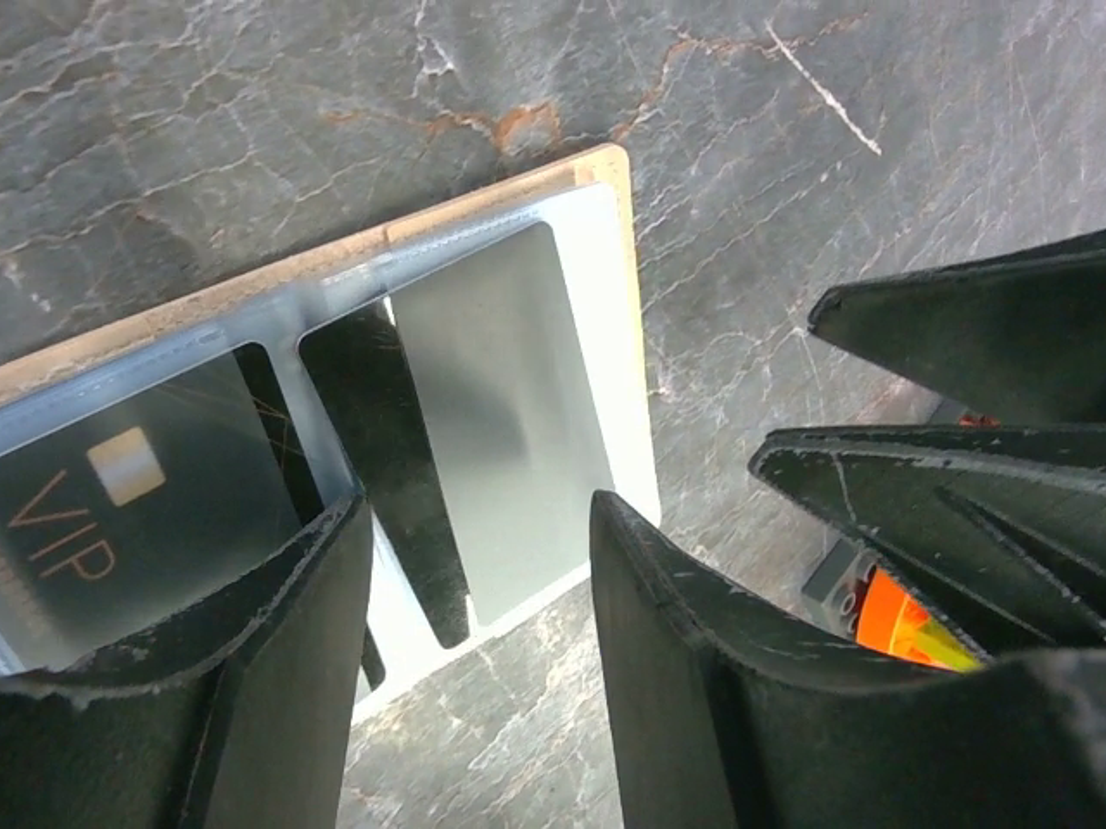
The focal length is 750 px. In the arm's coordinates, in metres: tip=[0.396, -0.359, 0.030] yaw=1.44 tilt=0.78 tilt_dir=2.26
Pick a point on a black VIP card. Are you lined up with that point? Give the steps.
Black VIP card: at (95, 527)
Where the gripper would land if lowered vertically: (437, 483)
Error right in the picture ≈ -0.066 m
Error up in the picture ≈ 0.010 m, ignoring height (the point only appears below the landing spot because of the viewpoint)
Picture right, in the arm's axes = (cos(yaw), sin(yaw)) = (cos(1.44), sin(1.44)) = (0.130, 0.991)
Picture up, in the arm's axes = (-sin(yaw), cos(yaw)) = (-0.991, 0.130)
Move = error right × picture right + error up × picture up = -0.066 × (0.130, 0.991) + 0.010 × (-0.991, 0.130) = (-0.018, -0.064) m
Goal = tip + move = (0.396, -0.359) + (-0.018, -0.064) = (0.378, -0.423) m
Distance to move = √((-0.018)² + (-0.064)²) = 0.066 m
Lined up (within 0.02 m)? 0.066 ≥ 0.02, so no
